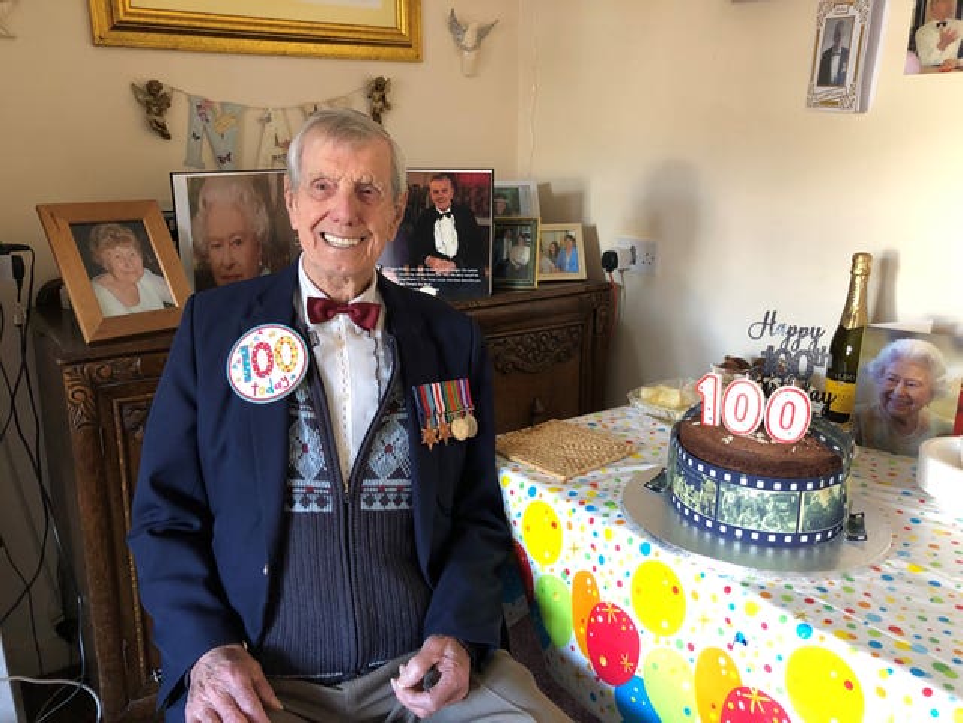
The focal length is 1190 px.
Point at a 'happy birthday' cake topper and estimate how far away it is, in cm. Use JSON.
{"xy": [769, 383], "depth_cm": 154.5}
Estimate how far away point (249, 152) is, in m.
2.15
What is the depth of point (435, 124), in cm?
239.0
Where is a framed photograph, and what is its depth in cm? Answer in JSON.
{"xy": [116, 267], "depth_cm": 182.3}
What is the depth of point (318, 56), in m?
2.19
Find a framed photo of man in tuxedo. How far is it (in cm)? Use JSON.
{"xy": [444, 234], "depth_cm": 211.5}
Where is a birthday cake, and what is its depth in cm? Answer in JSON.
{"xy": [759, 467], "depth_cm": 138.3}
